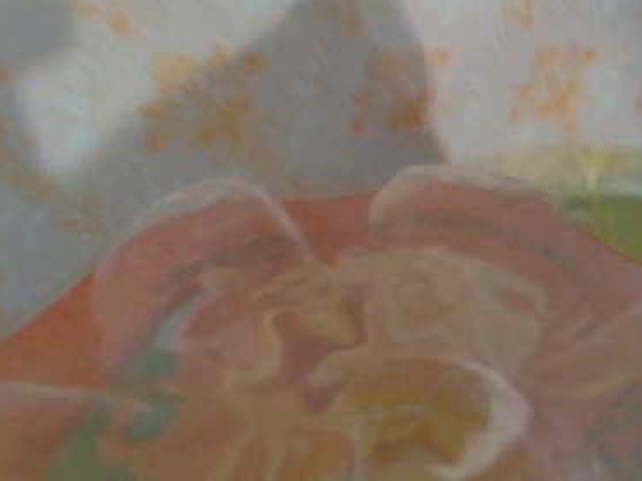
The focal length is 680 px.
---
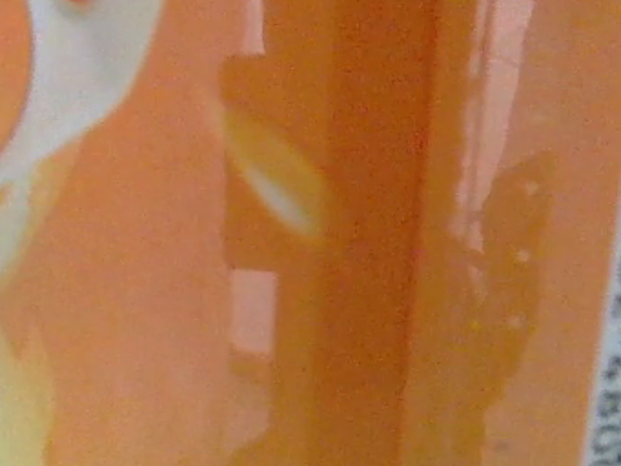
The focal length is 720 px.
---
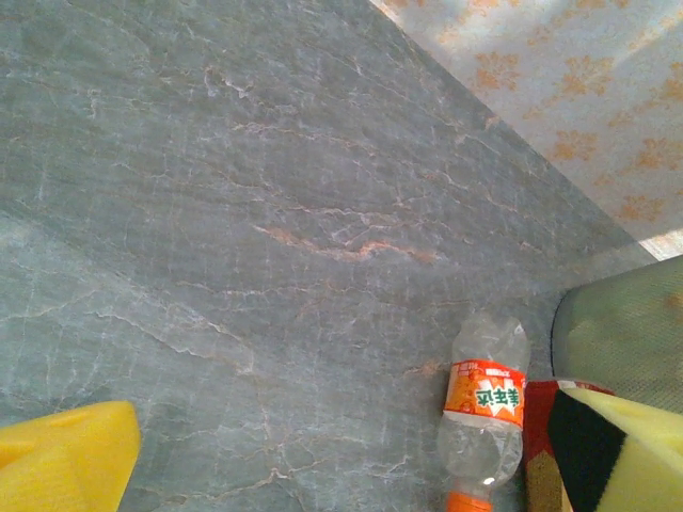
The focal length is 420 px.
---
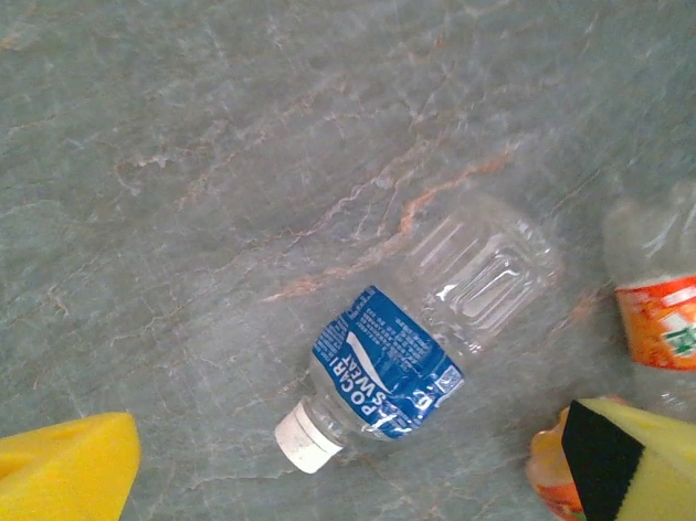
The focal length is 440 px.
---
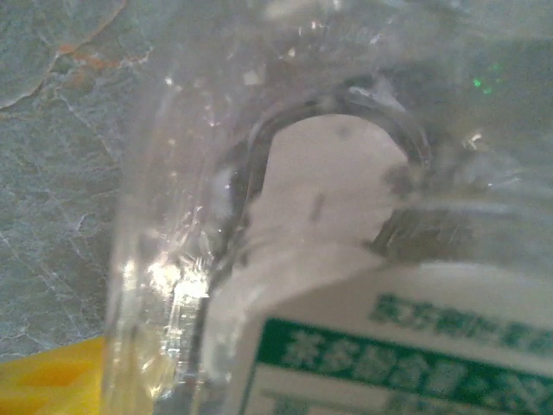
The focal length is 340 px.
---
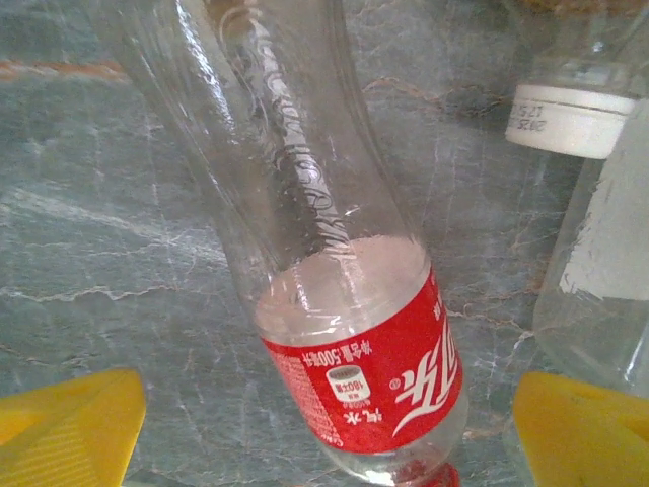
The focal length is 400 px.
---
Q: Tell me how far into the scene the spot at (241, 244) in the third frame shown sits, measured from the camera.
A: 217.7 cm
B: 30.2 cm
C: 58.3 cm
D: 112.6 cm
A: B
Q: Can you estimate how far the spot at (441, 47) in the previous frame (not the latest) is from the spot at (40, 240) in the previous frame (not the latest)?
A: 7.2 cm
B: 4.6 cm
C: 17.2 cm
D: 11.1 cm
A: D
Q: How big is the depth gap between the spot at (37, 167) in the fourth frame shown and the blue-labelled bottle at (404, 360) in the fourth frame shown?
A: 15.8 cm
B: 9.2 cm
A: B
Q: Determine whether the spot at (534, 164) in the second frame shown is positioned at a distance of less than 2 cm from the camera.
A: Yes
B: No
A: B
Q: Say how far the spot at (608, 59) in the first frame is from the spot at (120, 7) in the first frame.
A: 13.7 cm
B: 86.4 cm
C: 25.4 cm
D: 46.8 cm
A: C
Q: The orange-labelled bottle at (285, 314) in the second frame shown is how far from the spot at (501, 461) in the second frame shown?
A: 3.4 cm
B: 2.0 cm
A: B
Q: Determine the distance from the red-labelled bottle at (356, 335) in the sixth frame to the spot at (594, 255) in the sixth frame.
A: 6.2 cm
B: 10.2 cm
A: B
